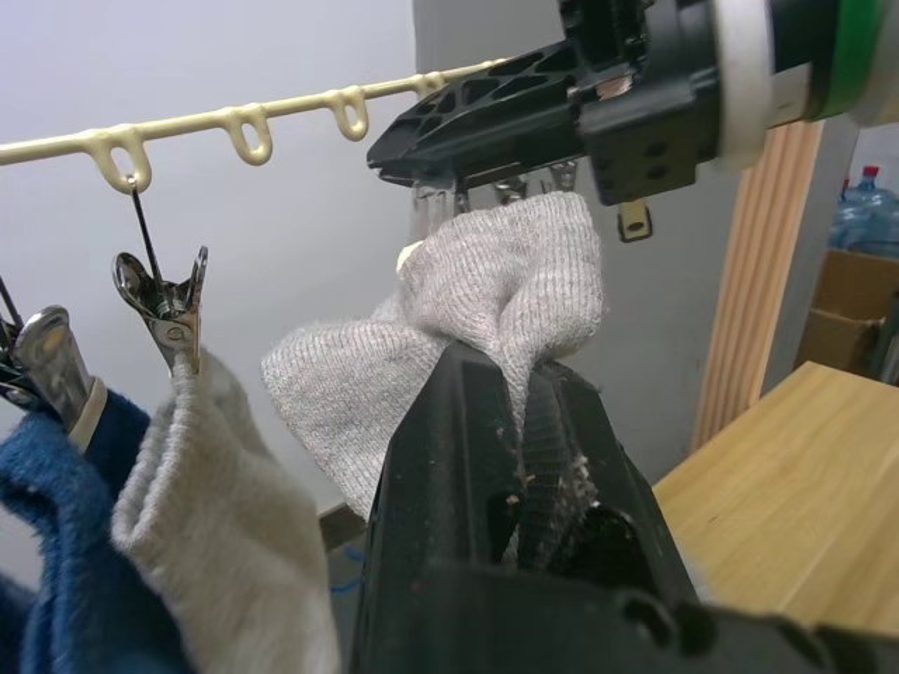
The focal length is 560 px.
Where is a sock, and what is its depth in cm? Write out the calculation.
Position in the image: (503, 281)
Edges: (309, 450), (599, 243)
Span in the image = √((599 − 309)² + (450 − 243)²) = 356 px
Physical span ≈ 7.1 cm
Distance from the camera = focal length × physical span / span in the image = 560 × 7.1 / 356 = 11.2 cm
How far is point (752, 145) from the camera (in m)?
0.140
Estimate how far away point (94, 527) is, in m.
0.133
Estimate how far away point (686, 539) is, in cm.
35.7
